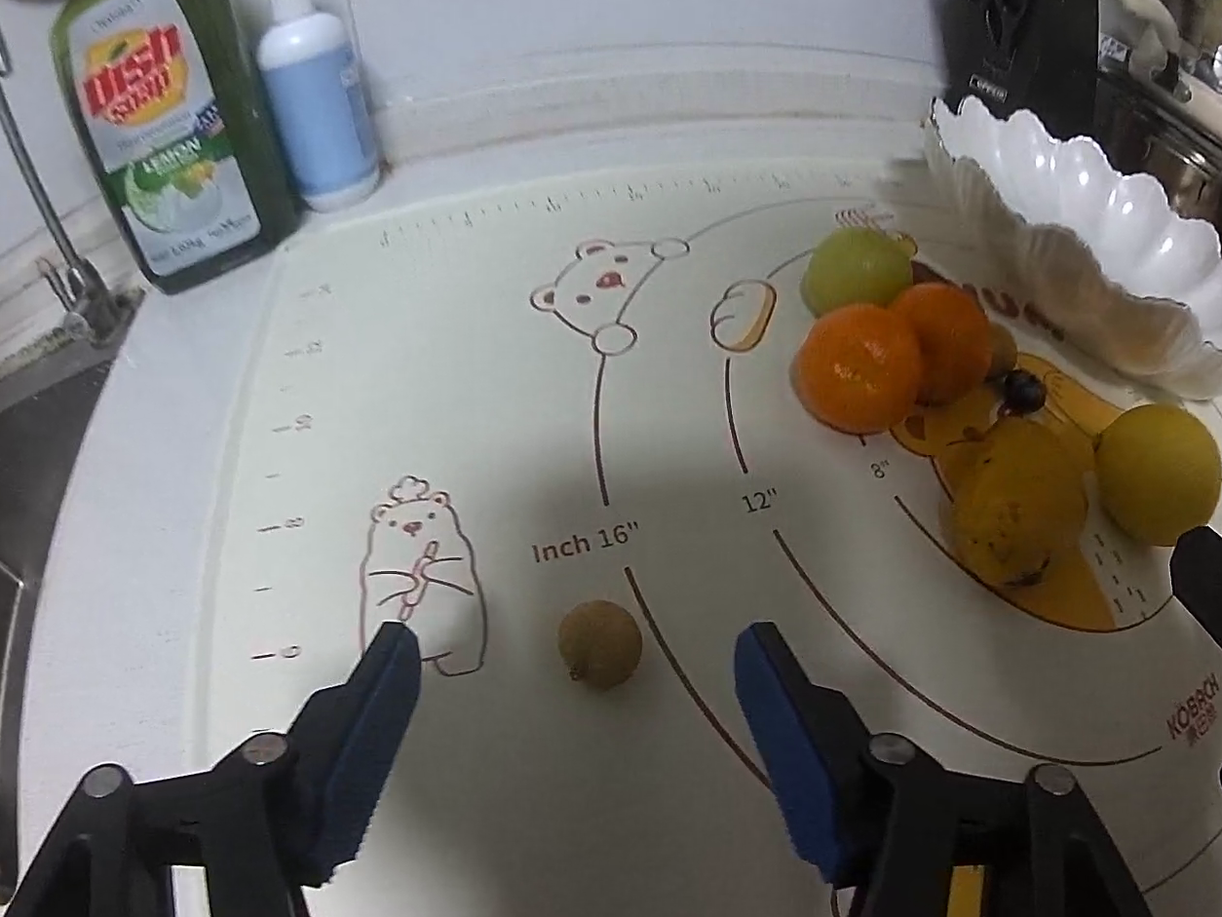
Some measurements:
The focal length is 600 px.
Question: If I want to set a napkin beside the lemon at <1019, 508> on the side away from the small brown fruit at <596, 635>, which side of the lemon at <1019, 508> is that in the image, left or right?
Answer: right

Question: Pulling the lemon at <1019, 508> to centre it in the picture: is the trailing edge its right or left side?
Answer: right

